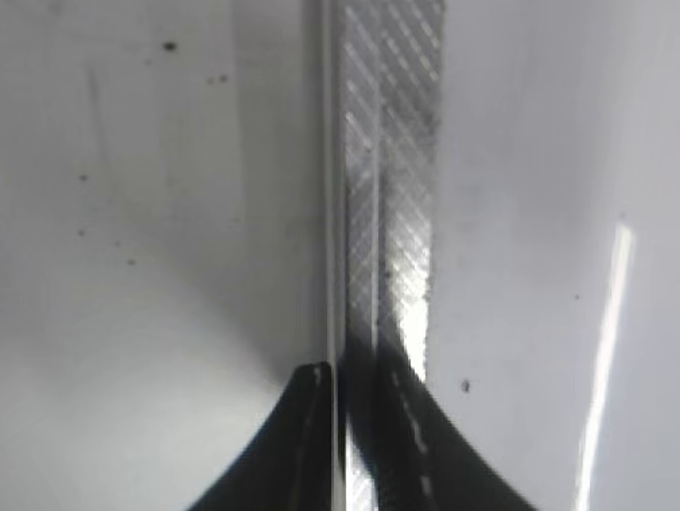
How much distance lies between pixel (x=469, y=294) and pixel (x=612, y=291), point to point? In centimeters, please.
The estimated distance from pixel (x=612, y=291) to pixel (x=469, y=294) is 3.0 centimeters.

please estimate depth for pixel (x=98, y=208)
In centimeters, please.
Seen from the camera, pixel (x=98, y=208) lies at a depth of 10.8 centimeters.

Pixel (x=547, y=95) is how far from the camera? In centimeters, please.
In this image, the depth of pixel (x=547, y=95) is roughly 11.3 centimeters.

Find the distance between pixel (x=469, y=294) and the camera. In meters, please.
The range from the camera to pixel (x=469, y=294) is 0.125 meters.

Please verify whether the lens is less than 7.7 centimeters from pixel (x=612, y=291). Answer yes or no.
no

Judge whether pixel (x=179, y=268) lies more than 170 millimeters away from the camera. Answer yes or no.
no

